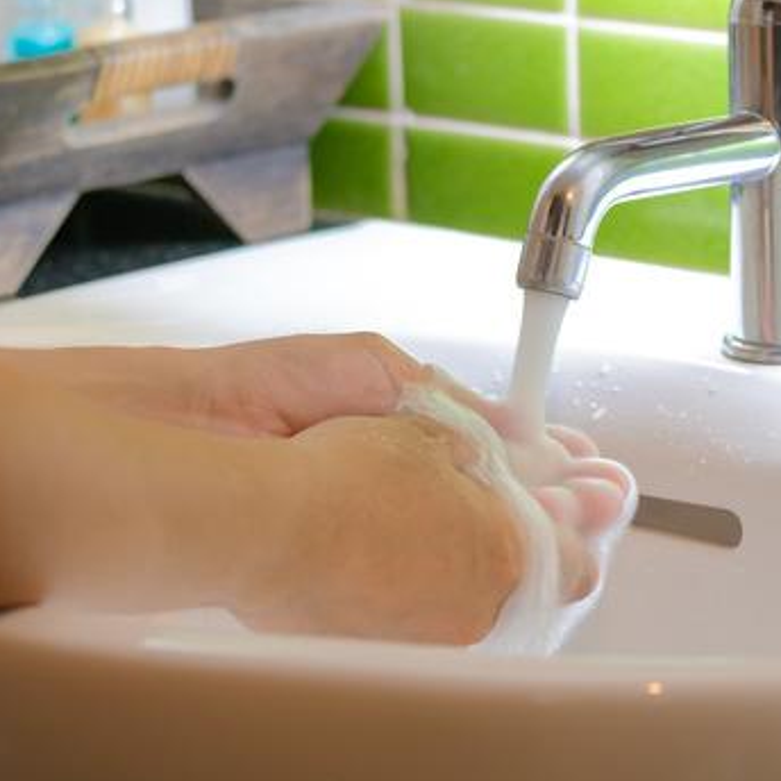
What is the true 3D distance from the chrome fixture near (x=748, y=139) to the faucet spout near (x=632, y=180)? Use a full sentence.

In the real scene, the chrome fixture near (x=748, y=139) and the faucet spout near (x=632, y=180) are separated by 8.1 cm, point to point.

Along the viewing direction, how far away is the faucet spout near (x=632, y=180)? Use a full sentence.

The faucet spout near (x=632, y=180) appears at a camera distance of 157.7 cm.

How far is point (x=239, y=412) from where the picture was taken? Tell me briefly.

Along the camera's viewing axis, point (x=239, y=412) is 152.6 cm out.

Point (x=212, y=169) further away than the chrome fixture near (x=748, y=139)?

yes

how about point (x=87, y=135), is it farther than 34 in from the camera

yes

